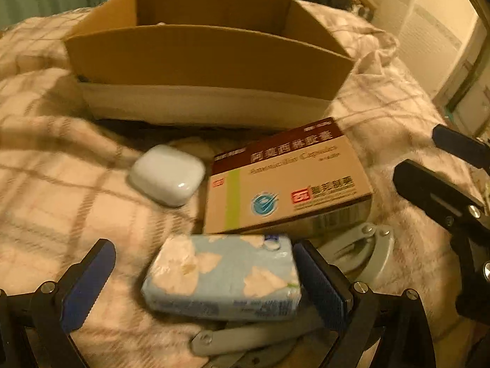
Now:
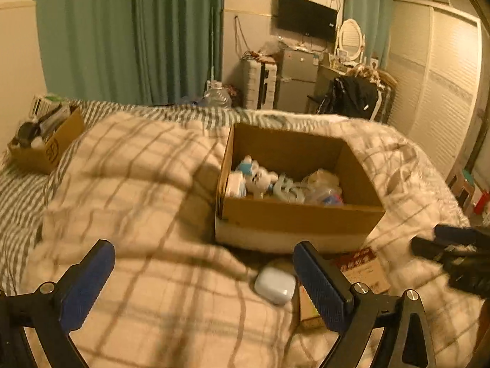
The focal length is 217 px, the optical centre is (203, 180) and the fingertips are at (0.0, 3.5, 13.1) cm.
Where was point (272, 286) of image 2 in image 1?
[158, 174]
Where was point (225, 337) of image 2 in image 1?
[43, 256]
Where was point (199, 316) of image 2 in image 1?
[10, 215]
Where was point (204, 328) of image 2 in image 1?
[14, 236]
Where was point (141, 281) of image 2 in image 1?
out of view
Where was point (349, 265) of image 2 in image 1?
[295, 143]
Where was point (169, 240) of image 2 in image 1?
[11, 117]
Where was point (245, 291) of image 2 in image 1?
[114, 182]
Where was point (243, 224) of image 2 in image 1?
[109, 80]
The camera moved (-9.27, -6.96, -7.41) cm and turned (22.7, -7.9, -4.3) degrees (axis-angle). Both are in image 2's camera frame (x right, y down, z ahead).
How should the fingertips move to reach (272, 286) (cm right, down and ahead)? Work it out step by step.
Match in image 1: (158, 174)
Lens distortion: too large to triangulate
Estimated depth ≈ 21.8 cm
Right of the camera ≈ 8.0 cm
Down from the camera ≈ 12.1 cm
Offset = (right, down, depth) - fingertips = (8.0, 12.1, 21.8) - (0.0, 3.5, 13.1) = (8.0, 8.6, 8.7) cm
Between the fingers? no
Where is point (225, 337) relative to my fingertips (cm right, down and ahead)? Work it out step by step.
Match in image 1: (43, 256)
Lens distortion: too large to triangulate
Estimated depth ≈ 14.5 cm
Right of the camera ≈ 1.8 cm
Down from the camera ≈ 13.1 cm
Offset = (right, down, depth) - fingertips = (1.8, 13.1, 14.5) - (0.0, 3.5, 13.1) = (1.8, 9.6, 1.4) cm
Between the fingers? no
